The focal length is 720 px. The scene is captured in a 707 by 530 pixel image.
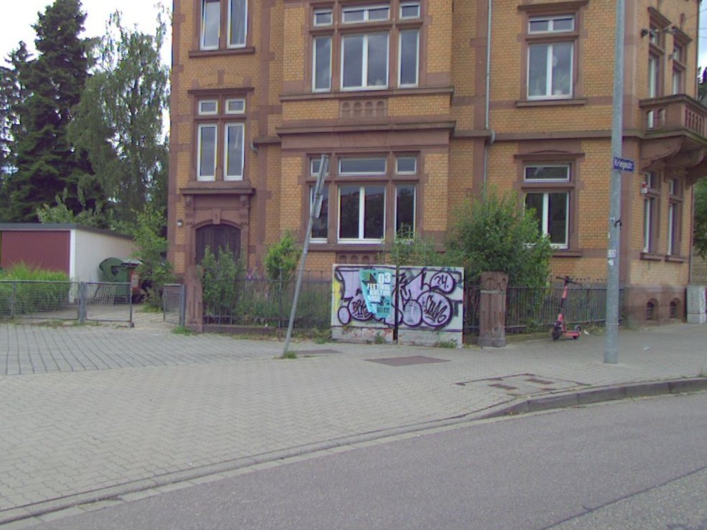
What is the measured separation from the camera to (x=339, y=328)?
13561 millimetres

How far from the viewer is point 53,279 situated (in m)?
18.4

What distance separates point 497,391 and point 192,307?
7125 mm

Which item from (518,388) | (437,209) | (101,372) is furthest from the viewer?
(437,209)

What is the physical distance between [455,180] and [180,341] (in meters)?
9.22

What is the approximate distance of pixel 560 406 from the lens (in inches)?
354

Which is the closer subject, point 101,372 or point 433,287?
point 101,372

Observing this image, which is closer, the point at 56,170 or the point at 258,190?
the point at 258,190

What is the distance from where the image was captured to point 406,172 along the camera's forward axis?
18.3 metres

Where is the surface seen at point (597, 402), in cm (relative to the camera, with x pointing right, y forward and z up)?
(289, 946, -161)

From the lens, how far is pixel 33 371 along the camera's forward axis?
27.3ft

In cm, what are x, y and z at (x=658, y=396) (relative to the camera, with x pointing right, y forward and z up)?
(380, 1013, -162)

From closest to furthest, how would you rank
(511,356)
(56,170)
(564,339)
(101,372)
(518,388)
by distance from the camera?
(101,372) < (518,388) < (511,356) < (564,339) < (56,170)

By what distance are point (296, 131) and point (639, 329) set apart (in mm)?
9294

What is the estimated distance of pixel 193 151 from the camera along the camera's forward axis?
20.6 m

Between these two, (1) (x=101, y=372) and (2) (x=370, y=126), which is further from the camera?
(2) (x=370, y=126)

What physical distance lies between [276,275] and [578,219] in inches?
341

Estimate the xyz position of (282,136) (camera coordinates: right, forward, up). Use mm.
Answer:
(-1824, 18468, 3190)

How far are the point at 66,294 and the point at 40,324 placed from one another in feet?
14.9

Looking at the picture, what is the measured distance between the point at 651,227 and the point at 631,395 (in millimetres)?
12472

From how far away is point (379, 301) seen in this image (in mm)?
13505

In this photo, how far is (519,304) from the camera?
1488 cm

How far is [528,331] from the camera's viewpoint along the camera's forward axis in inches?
595
